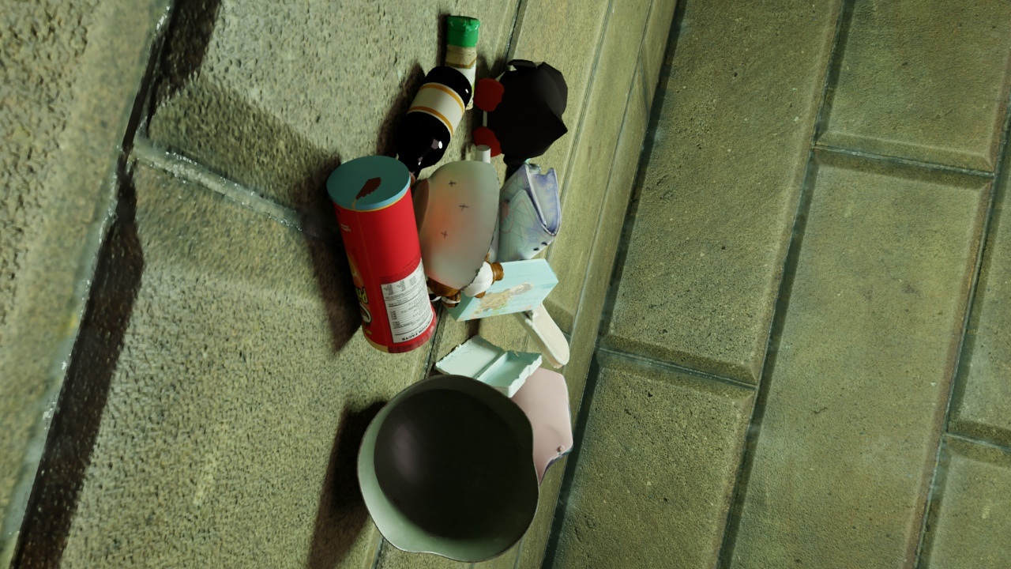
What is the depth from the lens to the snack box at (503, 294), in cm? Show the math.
Edge pixels: (462, 295), (558, 281)
Physical span across the view ≈ 15.0 cm
Span in pixels = √((558 - 462)² + (295 - 281)²) = 97 px
Focal length ≈ 720 px
Distance from the camera = focal length × physical span / span in pixels = 720 × 15.0 / 97 = 111.3 cm
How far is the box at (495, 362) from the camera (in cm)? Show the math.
Edge pixels: (435, 368), (542, 359)
Physical span across the view ≈ 17.8 cm
Span in pixels = √((542 - 435)² + (368 - 359)²) = 107 px
Distance from the camera = focal length × physical span / span in pixels = 720 × 17.8 / 107 = 119.8 cm
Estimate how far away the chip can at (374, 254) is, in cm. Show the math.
Edge pixels: (362, 157), (410, 350)
Physical span across the view ≈ 21.4 cm
Span in pixels = √((410 - 362)² + (350 - 157)²) = 199 px
Distance from the camera = focal length × physical span / span in pixels = 720 × 21.4 / 199 = 77.4 cm
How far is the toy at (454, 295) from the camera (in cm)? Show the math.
Edge pixels: (430, 298), (503, 268)
Physical span across the view ≈ 10.9 cm
Span in pixels = √((503 - 430)² + (298 - 268)²) = 79 px
Distance from the camera = focal length × physical span / span in pixels = 720 × 10.9 / 79 = 99.3 cm
